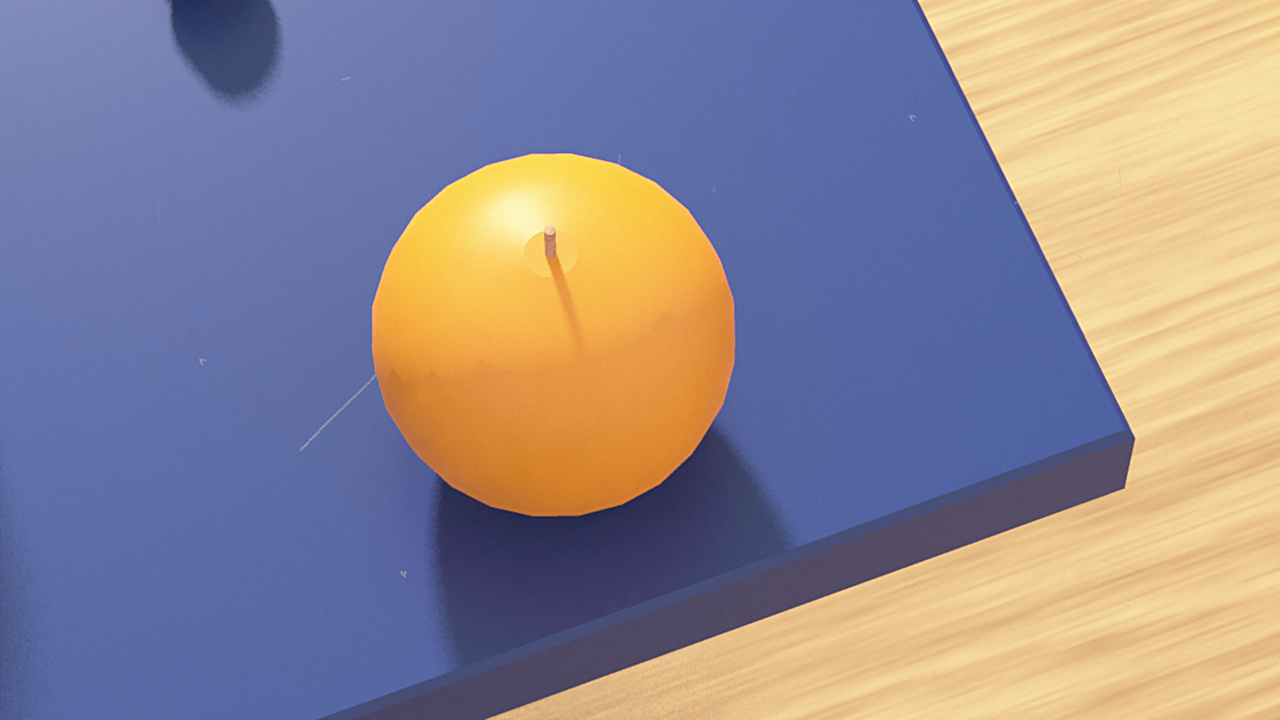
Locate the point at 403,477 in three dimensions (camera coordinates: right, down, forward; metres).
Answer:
(-0.053, 0.026, 1.002)

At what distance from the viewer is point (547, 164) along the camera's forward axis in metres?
0.964

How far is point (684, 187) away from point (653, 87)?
28 millimetres

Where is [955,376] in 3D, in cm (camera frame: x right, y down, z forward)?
(7.1, 0.4, 101.3)

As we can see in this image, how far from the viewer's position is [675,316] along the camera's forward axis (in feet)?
3.112

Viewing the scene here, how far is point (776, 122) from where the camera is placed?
104.4 cm

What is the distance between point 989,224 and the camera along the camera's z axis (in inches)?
40.61

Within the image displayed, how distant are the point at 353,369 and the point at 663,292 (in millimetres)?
98

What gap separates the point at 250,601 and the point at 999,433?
0.562 ft

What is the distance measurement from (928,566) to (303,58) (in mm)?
883

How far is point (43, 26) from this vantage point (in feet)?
3.467

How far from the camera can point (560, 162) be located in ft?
3.167

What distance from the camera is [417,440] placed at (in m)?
0.963

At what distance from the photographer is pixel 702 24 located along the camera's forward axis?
1.057 m

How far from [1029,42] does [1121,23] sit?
0.043m

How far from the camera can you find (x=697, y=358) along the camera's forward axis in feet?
3.129

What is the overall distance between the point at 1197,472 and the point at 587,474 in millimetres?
997

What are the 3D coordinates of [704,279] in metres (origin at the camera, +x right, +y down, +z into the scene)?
(0.014, -0.017, 0.958)
